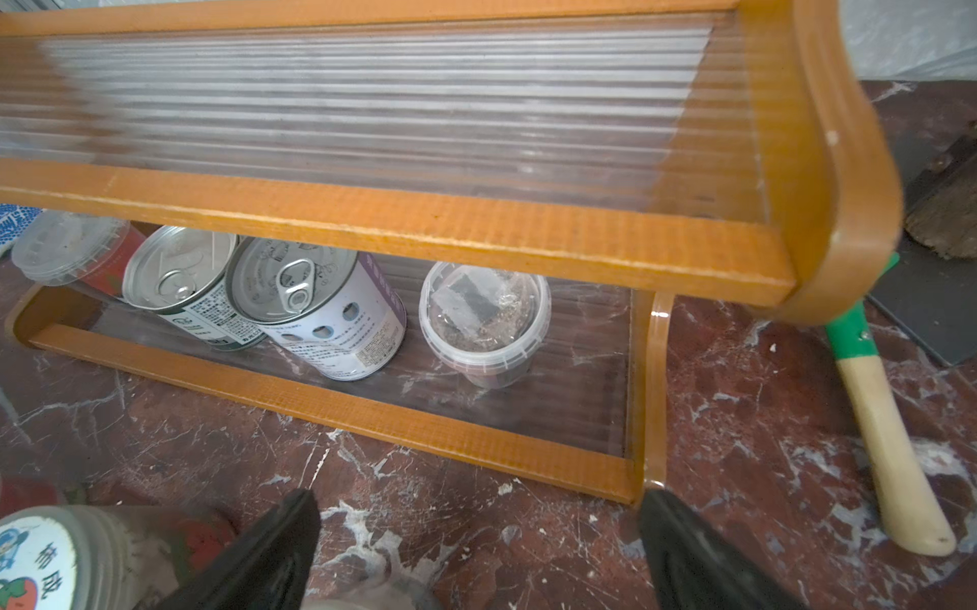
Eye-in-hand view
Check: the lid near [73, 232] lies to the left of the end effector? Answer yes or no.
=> yes
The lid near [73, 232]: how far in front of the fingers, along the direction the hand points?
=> Around 7.3 in forward.
